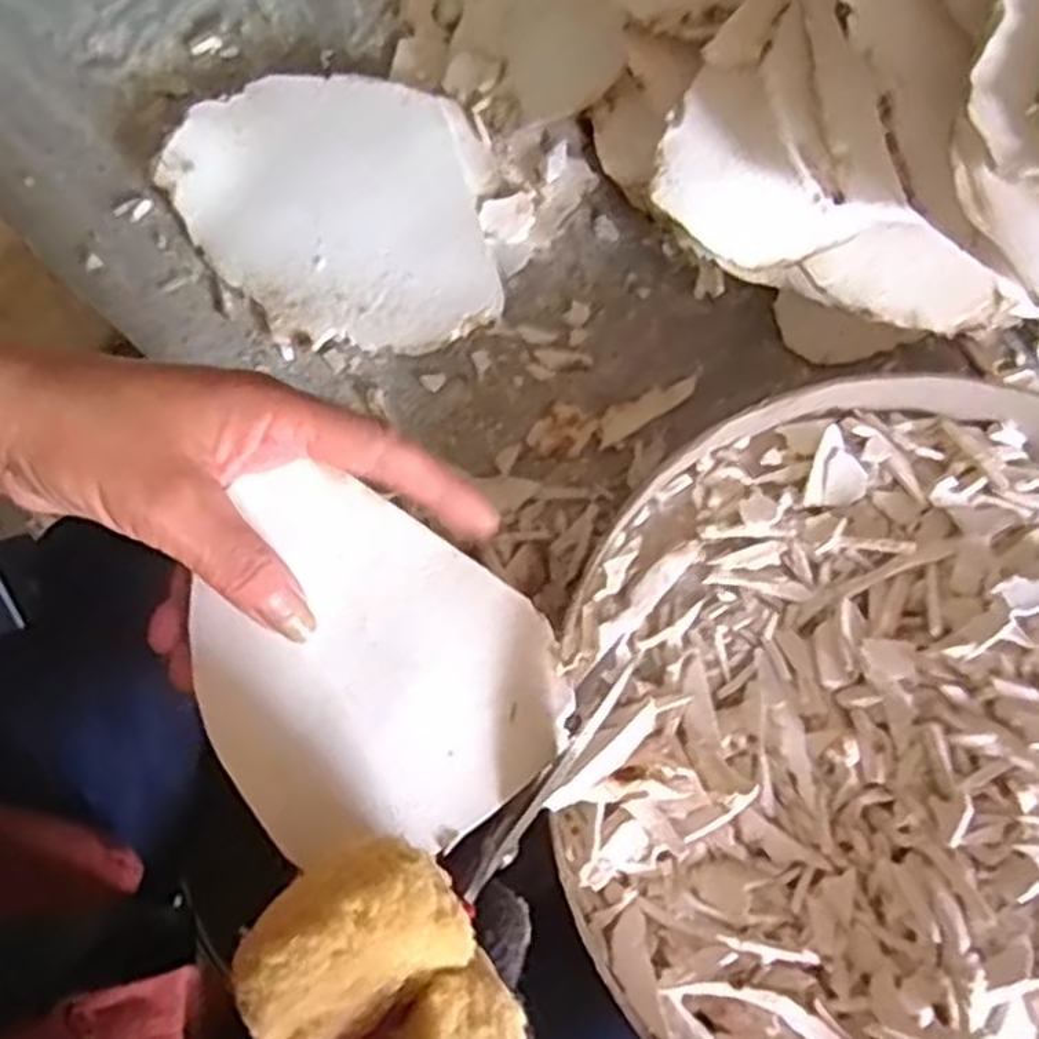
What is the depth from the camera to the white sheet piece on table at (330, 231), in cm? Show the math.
Edges: (154, 183), (491, 183)
Physical span across the view ≈ 16.2 cm
Span in pixels = 491 - 154 = 337 px
Focal length ≈ 960 px
Depth = focal length × physical span / span in pixels = 960 × 16.2 / 337 = 46.1 cm
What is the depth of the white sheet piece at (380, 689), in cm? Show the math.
Edges: (303, 461), (303, 869)
Physical span across the view ≈ 13.0 cm
Span in pixels = 869 - 461 = 408 px
Depth = focal length × physical span / span in pixels = 960 × 13.0 / 408 = 30.6 cm
